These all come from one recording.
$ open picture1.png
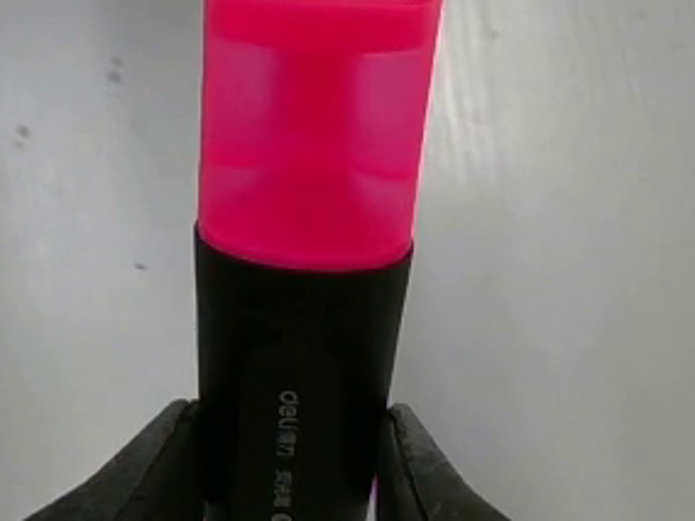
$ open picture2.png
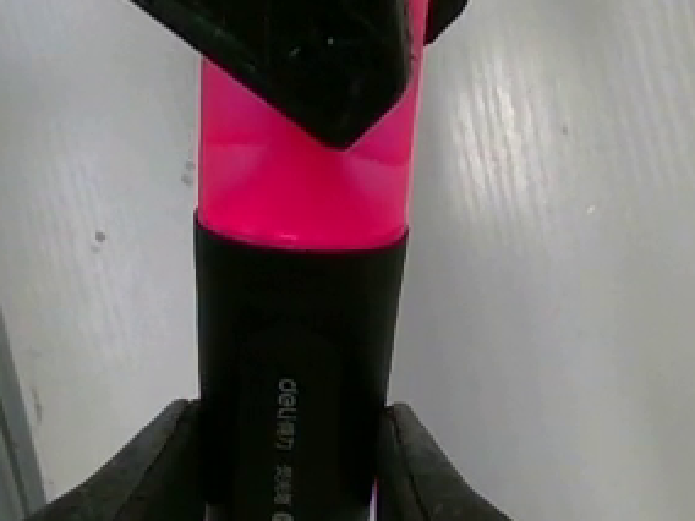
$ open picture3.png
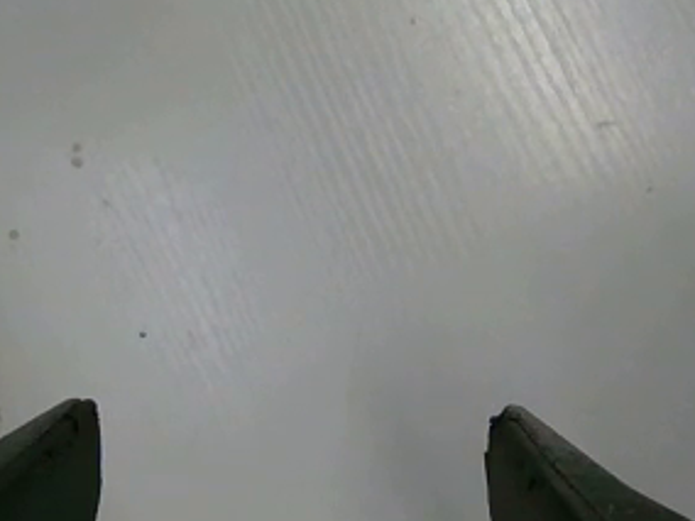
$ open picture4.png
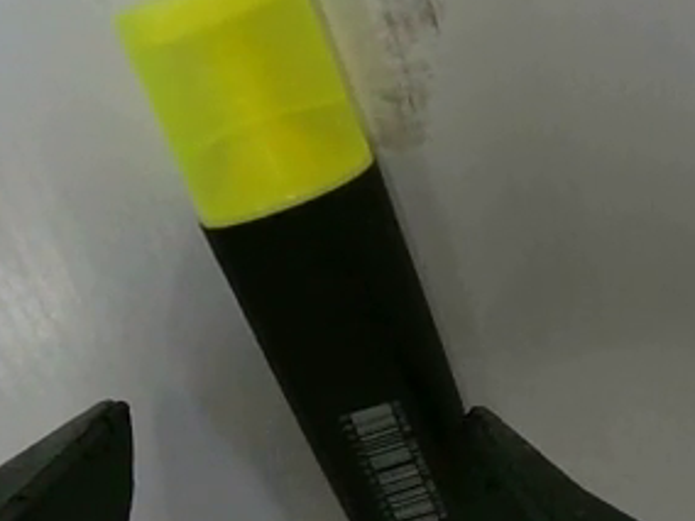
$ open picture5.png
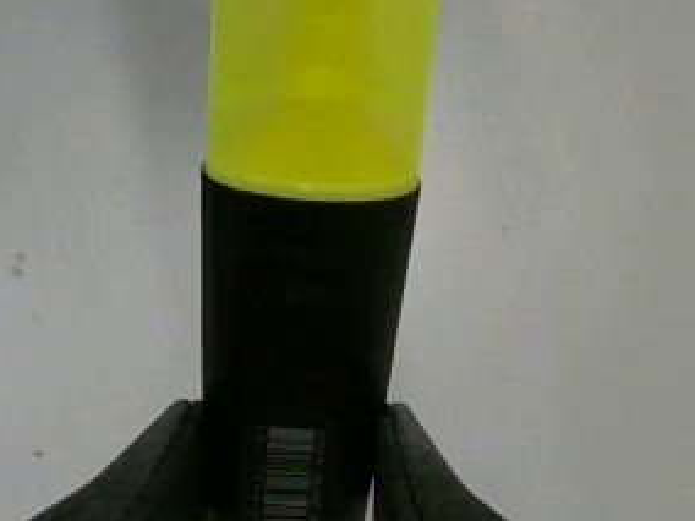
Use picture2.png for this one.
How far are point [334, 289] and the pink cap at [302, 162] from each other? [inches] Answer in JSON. {"value_in": 0.7}
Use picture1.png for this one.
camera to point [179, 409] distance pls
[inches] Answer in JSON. {"value_in": 5.2}
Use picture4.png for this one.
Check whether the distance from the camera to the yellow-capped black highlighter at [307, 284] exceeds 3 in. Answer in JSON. {"value": true}
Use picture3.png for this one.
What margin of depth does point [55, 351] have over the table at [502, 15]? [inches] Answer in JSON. {"value_in": 2.0}
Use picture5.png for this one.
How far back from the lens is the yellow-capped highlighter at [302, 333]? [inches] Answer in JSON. {"value_in": 4.7}
